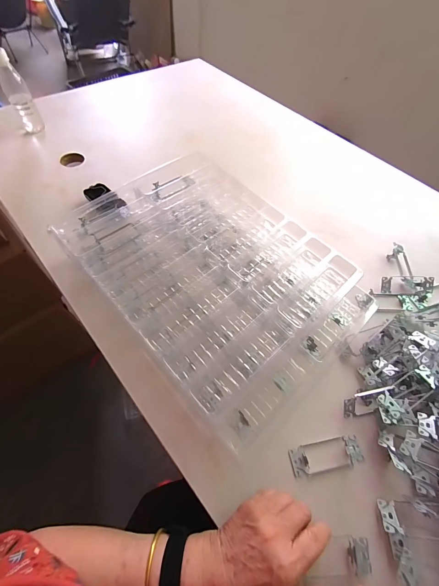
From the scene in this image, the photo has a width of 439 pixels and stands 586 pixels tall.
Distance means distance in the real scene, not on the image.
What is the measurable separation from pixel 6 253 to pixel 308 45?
163.9 centimetres

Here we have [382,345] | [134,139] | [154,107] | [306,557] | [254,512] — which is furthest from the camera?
[154,107]

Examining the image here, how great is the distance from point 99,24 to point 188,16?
0.590 m

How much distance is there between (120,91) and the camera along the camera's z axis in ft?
2.928

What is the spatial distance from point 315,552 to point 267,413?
142 millimetres

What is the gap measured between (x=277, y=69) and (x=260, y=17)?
24.0 cm

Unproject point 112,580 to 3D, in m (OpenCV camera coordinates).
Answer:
(-0.109, 0.293, 0.269)

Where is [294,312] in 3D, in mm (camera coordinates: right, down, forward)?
(118, 31, 415)

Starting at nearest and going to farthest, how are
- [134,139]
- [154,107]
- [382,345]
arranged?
[382,345]
[134,139]
[154,107]

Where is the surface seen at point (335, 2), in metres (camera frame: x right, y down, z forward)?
(0.505, -1.265, 1.146)

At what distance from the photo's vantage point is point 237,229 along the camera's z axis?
1.637 ft

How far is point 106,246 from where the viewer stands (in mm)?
459

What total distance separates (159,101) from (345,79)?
1.020 metres

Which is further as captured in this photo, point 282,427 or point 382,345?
point 382,345

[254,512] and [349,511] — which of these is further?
[349,511]

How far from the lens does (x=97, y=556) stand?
28.1cm

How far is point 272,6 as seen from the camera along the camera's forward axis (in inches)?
52.23

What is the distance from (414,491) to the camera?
355 millimetres

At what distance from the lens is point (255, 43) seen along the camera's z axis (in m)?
1.509

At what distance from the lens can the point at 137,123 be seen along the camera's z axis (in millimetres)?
848

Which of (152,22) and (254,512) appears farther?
(152,22)

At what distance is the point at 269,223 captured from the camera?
517 mm

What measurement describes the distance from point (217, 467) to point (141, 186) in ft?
1.616
